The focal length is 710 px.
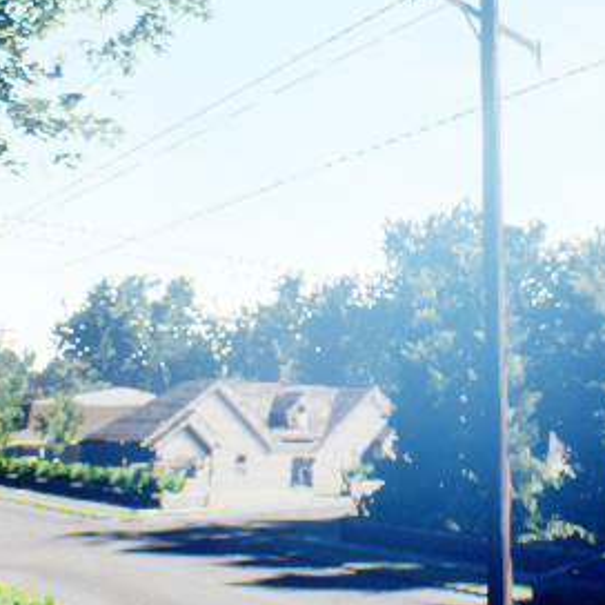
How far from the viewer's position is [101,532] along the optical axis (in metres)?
36.3

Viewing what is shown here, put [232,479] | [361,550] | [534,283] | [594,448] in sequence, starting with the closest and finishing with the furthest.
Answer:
[594,448]
[361,550]
[534,283]
[232,479]

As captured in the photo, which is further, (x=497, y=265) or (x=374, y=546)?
(x=374, y=546)

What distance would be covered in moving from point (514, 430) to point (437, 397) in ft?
13.8

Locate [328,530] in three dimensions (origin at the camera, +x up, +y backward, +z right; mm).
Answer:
(-9543, -34344, 1618)

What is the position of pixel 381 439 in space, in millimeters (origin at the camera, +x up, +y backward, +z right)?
(-11253, -65034, 7488)

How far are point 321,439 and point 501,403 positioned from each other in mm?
56699

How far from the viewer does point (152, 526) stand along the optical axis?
38.2 meters

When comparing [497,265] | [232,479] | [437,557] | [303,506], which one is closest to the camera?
[497,265]

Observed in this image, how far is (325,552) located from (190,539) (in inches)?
287

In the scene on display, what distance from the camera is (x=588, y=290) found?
2345cm

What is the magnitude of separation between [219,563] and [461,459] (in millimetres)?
9929

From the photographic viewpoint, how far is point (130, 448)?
186ft

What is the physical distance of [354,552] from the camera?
2821 centimetres

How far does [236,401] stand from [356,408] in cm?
1134

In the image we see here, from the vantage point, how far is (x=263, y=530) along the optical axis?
3581 centimetres

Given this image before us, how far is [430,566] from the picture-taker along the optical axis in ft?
82.2

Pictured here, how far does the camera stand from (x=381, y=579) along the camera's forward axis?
78.4ft

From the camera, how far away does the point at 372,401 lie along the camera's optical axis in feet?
218

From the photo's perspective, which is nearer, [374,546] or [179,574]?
[179,574]

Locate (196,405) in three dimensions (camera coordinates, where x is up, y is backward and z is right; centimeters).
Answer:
(-683, -5735, -683)

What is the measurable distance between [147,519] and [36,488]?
22.7 metres

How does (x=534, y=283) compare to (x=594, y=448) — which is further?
(x=534, y=283)
